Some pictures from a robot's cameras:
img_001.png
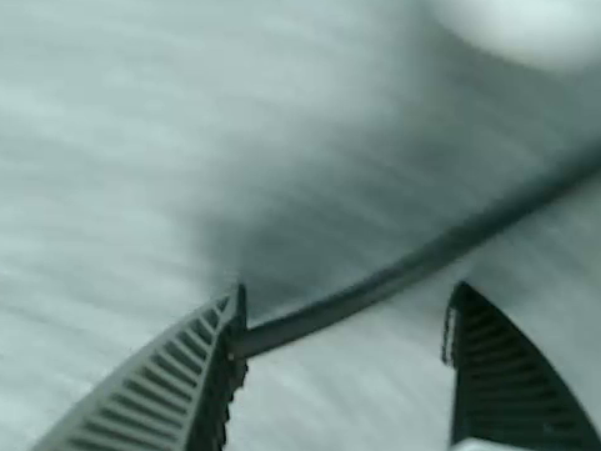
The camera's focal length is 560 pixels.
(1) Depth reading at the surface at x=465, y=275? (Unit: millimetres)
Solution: 134 mm
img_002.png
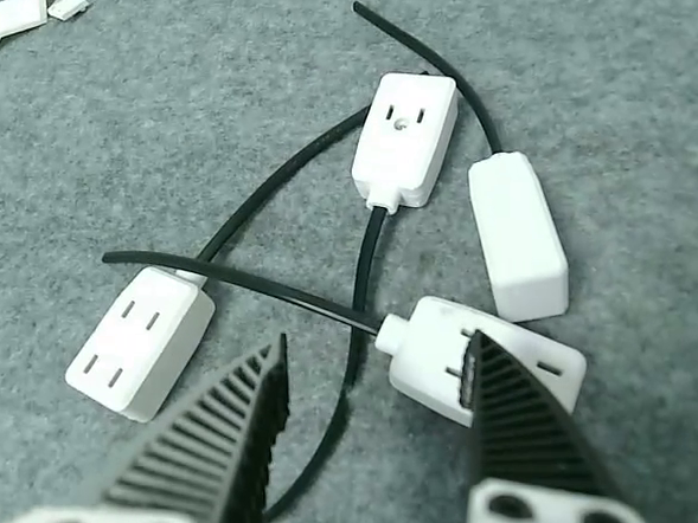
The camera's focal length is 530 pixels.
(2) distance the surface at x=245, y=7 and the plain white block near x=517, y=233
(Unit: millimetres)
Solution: 207 mm
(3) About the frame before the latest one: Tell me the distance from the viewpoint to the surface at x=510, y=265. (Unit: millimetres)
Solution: 134 mm
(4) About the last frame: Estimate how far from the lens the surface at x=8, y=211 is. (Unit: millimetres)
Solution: 249 mm
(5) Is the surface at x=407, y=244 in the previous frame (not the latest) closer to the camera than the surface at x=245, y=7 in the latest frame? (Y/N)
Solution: Y
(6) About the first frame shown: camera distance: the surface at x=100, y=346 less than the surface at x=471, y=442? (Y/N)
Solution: N
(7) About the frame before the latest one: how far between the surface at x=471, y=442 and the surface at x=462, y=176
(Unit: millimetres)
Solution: 63 mm
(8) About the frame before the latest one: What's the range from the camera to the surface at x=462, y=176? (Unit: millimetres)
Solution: 126 mm
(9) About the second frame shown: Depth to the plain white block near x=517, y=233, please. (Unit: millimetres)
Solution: 158 mm
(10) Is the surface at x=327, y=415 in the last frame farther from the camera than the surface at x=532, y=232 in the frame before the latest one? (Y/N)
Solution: Y
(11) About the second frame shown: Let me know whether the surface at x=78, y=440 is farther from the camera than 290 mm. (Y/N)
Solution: N
